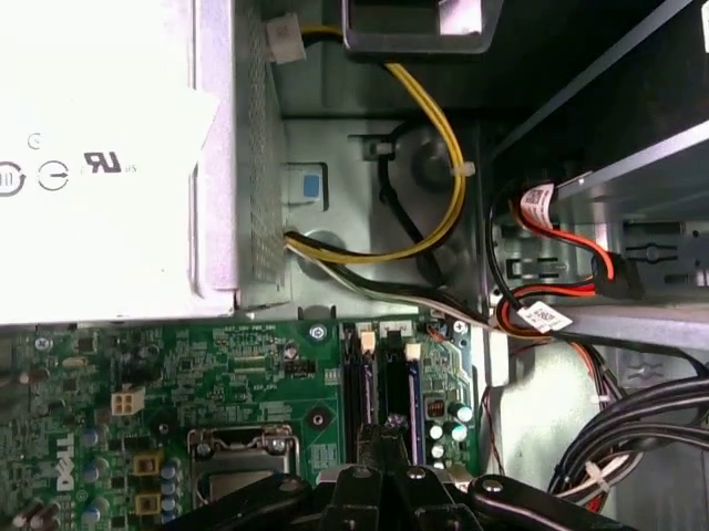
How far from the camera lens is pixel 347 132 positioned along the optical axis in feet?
0.789

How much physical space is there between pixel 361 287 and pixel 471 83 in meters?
0.106

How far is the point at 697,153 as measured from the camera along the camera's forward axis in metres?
0.118

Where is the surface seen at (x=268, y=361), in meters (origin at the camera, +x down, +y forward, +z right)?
(0.045, 0.220, -0.042)

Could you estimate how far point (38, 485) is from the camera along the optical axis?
0.207m

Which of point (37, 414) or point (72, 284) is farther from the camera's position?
point (37, 414)

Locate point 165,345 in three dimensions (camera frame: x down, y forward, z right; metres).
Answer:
(0.037, 0.216, -0.093)

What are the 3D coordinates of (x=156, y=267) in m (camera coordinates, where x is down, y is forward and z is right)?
(-0.001, 0.080, -0.036)

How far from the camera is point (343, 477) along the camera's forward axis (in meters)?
0.102

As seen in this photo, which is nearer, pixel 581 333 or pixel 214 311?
pixel 214 311

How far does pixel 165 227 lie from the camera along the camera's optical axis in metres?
0.080

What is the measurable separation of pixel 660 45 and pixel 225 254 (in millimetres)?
129

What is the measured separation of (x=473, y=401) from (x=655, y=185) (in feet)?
0.423

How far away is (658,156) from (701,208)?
0.123 meters

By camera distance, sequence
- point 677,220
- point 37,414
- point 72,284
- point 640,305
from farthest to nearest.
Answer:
1. point 677,220
2. point 37,414
3. point 640,305
4. point 72,284

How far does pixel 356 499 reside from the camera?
0.298ft

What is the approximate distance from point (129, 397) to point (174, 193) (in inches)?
6.36

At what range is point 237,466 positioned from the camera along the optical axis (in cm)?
21.0

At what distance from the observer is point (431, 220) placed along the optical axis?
9.46 inches

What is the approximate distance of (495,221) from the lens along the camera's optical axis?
23.5 cm

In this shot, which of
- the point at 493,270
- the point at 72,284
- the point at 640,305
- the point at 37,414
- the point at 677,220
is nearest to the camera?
the point at 72,284

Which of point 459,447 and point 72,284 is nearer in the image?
point 72,284

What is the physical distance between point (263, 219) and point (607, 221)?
19.8 cm
